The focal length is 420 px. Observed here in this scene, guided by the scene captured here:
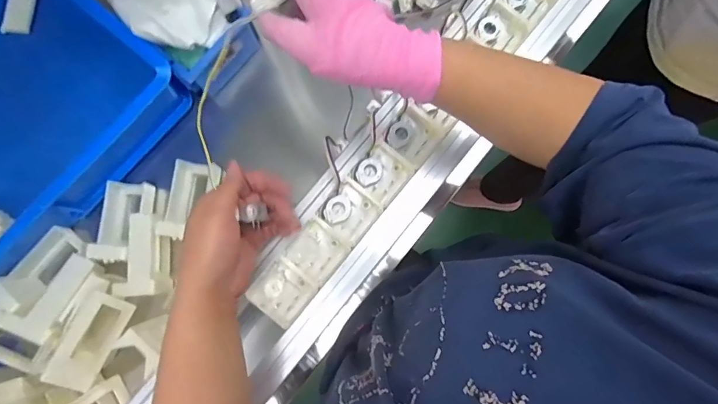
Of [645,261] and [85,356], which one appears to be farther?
[85,356]

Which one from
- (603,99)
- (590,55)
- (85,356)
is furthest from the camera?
(590,55)

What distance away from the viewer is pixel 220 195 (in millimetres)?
327

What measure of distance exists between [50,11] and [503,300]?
29.22 inches

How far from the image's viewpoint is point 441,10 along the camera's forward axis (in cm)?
59.4

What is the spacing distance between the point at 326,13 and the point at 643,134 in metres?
0.227

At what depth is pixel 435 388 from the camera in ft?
0.803

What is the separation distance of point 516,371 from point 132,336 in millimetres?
392

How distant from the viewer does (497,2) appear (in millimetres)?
441

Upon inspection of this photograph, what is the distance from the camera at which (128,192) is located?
1.860ft

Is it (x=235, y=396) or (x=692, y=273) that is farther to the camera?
(x=235, y=396)

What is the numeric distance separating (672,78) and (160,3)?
73.5 cm

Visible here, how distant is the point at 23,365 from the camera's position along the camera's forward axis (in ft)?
1.670

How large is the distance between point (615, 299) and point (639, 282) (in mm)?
16

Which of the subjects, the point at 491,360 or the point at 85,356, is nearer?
the point at 491,360

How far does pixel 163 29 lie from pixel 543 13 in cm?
43.9

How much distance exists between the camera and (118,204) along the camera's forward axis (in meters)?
0.556

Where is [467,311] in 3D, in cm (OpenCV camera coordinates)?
(6.9, 6.9, 26.3)

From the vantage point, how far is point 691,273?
7.74 inches

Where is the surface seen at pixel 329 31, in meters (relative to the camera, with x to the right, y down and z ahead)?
(-0.020, -0.115, 0.280)

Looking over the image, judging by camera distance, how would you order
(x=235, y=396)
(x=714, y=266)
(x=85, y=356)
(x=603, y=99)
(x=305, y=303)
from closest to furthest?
(x=714, y=266), (x=603, y=99), (x=235, y=396), (x=305, y=303), (x=85, y=356)

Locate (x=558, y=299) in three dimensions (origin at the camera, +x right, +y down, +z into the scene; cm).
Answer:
(11.3, 5.5, 23.4)

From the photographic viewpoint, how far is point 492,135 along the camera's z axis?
0.335 metres
